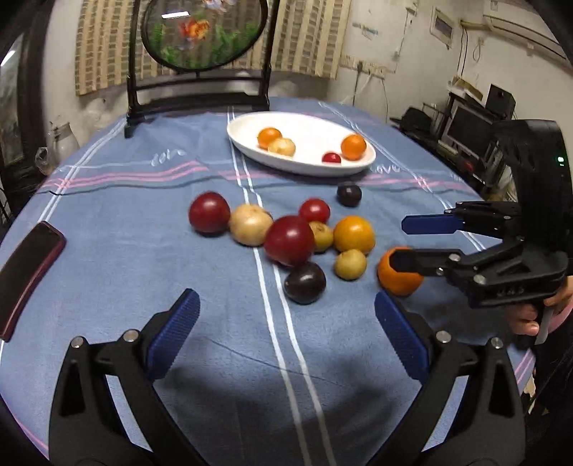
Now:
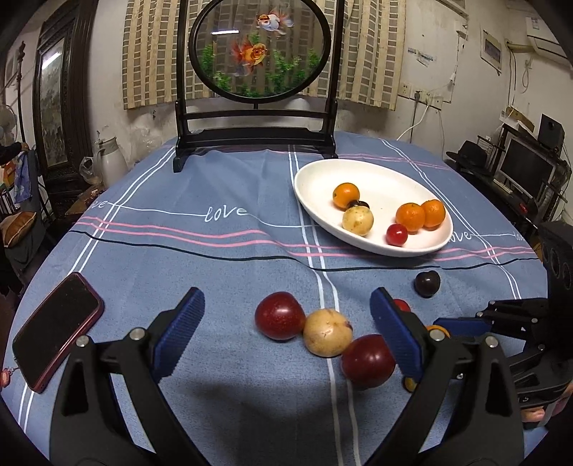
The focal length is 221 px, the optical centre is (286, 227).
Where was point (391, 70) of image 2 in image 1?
[333, 42]
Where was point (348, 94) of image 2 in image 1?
[290, 66]
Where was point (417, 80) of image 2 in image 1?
[360, 52]
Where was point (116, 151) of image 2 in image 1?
[70, 136]
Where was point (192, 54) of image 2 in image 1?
[144, 33]
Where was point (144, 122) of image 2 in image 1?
[95, 106]
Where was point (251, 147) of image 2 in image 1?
[194, 112]
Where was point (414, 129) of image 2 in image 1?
[356, 96]
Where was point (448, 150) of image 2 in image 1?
[392, 116]
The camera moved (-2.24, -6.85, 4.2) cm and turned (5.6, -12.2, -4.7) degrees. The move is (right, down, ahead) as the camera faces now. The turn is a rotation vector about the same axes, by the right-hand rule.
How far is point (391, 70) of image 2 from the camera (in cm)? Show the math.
In image 1: (333, 42)
Lens distortion: too large to triangulate
Depth by eye ~ 76.4 cm
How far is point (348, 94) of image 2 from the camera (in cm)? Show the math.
In image 1: (290, 66)
Lens distortion: too large to triangulate
Depth by eye ~ 88.8 cm
